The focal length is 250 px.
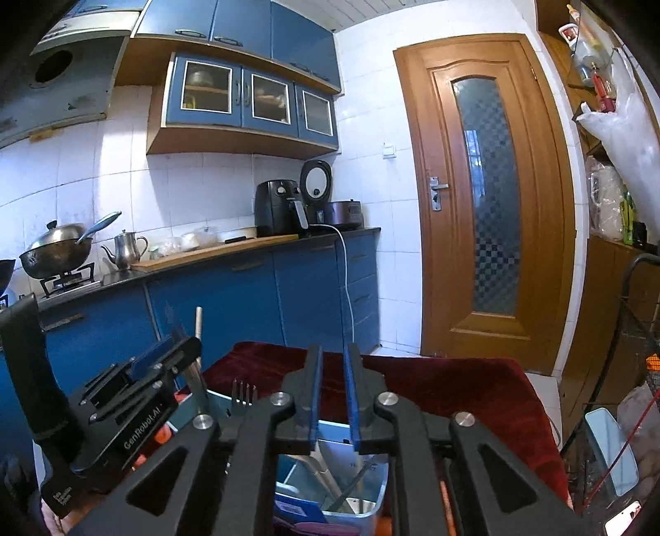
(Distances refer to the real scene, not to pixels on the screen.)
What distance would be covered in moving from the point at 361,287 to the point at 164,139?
1.256 meters

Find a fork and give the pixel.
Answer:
(243, 394)

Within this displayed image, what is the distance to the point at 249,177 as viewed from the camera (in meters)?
1.318

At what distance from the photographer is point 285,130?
110.7 centimetres

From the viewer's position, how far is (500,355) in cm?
114.7

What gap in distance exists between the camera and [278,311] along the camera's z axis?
37.53 inches

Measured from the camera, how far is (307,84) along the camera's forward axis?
1159mm

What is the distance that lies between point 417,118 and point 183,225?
134.4 cm

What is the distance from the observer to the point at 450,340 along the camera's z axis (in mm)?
1320

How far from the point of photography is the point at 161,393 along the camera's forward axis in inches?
4.26

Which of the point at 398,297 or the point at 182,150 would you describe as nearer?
the point at 182,150

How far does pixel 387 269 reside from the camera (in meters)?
1.508

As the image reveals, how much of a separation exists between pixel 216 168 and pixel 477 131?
137.9 centimetres

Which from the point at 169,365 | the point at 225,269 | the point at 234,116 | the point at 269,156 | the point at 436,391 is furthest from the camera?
the point at 269,156

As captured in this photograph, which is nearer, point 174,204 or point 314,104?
point 174,204

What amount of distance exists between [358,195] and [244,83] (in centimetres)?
94.7

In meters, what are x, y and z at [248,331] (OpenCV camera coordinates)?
(-0.289, 0.159, 0.851)

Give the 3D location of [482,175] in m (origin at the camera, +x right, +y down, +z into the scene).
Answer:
(0.752, -0.552, 1.008)
